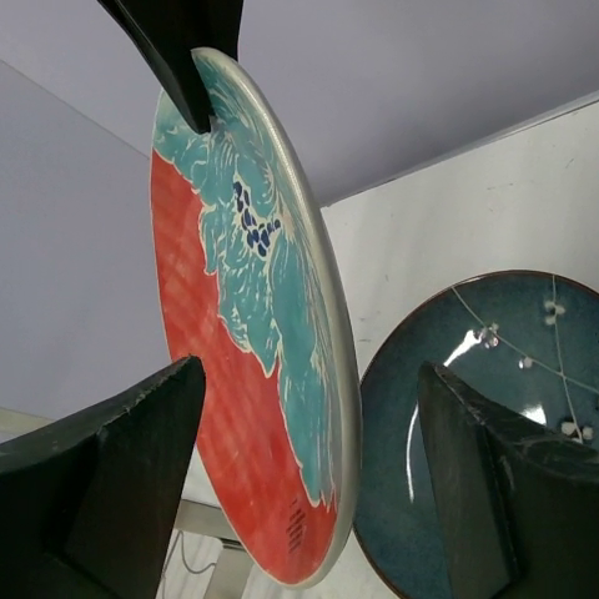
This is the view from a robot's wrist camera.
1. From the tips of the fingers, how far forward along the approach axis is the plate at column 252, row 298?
5.0cm
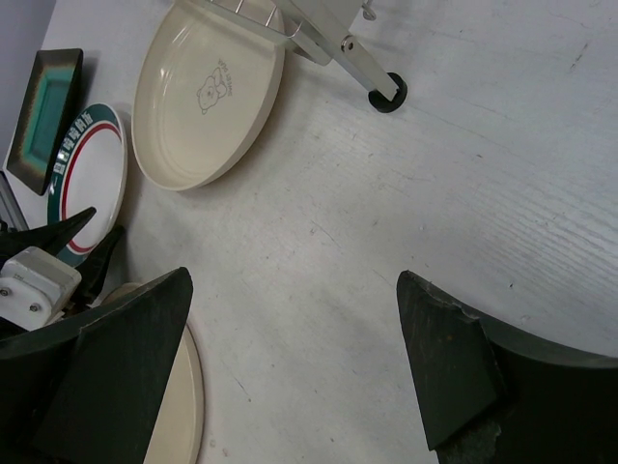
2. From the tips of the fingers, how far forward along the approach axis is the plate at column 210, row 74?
25.4cm
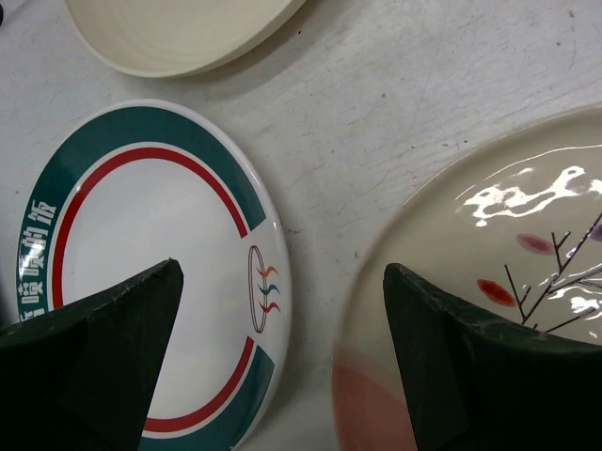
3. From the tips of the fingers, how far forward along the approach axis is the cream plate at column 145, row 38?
14.1cm
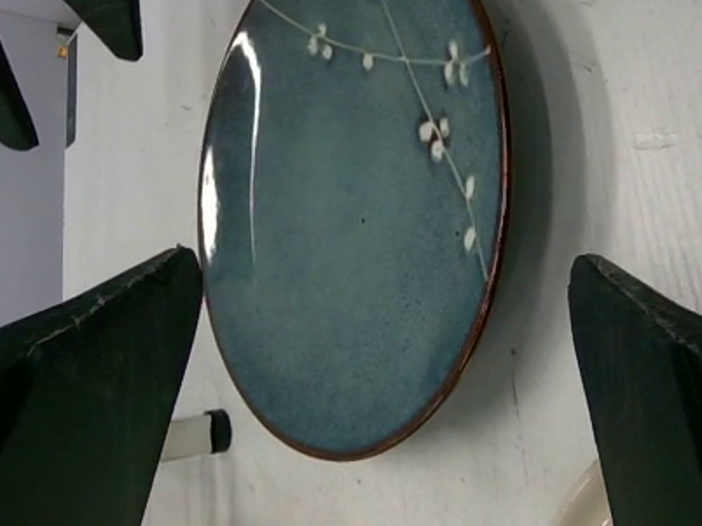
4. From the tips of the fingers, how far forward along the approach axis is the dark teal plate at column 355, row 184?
10.1cm
